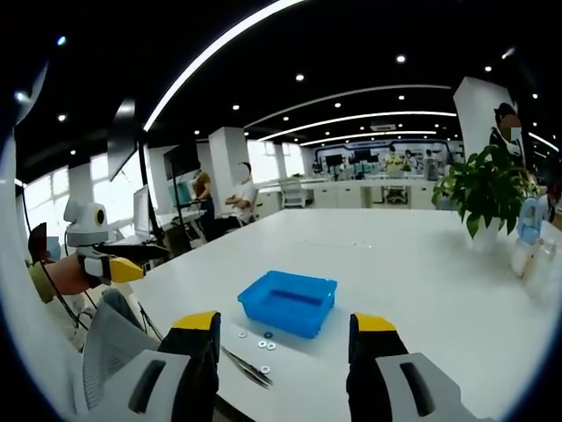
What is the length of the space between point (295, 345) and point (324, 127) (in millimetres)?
6083

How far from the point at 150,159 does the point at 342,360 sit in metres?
4.93

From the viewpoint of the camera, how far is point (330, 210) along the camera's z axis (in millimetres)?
1172

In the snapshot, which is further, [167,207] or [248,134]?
[248,134]

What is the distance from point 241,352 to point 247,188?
2201mm

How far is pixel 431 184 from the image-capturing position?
1.98 m

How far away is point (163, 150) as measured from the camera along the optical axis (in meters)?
3.70

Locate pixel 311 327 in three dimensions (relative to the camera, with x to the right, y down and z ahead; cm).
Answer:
(4.5, 16.5, 26.4)

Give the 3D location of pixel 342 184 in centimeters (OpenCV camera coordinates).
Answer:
(94.2, -64.3, 279.3)

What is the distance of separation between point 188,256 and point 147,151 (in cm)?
431.6

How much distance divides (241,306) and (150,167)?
15.187ft

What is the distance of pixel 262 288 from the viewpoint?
0.40m

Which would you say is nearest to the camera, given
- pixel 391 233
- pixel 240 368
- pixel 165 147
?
pixel 240 368

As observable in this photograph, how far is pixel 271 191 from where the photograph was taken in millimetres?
3464

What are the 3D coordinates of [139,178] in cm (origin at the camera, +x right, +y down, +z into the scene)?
(-333.8, -108.0, 323.4)

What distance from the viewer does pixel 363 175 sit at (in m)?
5.13

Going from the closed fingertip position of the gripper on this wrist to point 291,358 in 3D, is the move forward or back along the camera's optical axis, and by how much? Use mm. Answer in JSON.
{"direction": "forward", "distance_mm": 115}

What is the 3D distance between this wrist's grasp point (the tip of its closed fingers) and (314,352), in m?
0.19

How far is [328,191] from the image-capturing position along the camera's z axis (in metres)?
2.85

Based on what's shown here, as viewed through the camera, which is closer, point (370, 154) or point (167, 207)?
point (167, 207)

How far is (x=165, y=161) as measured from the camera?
5.864ft

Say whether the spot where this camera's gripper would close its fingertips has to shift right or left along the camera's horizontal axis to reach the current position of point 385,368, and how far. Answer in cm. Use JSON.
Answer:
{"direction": "right", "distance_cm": 3.3}

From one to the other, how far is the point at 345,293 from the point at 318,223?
575mm

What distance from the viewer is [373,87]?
2542 mm

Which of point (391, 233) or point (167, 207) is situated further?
point (167, 207)

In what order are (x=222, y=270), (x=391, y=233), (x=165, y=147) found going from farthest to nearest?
(x=165, y=147), (x=391, y=233), (x=222, y=270)

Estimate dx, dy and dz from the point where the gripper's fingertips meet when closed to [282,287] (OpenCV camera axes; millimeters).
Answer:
(-7, 85, 288)
